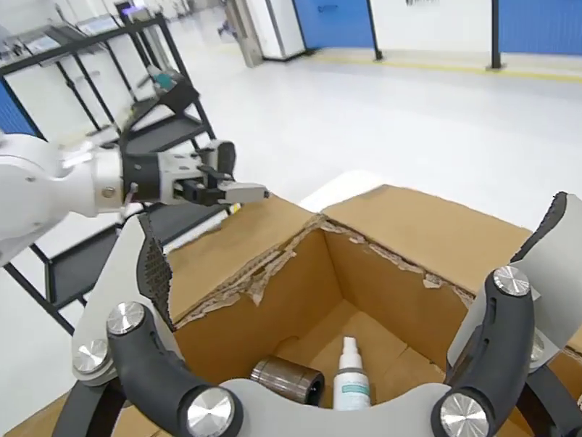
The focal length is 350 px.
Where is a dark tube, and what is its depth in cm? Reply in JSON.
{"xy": [288, 379], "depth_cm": 36.9}
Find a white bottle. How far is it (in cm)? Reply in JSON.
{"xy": [351, 381], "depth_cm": 36.0}
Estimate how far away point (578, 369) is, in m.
0.223
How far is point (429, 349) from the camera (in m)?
0.377
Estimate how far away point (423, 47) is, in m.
3.492
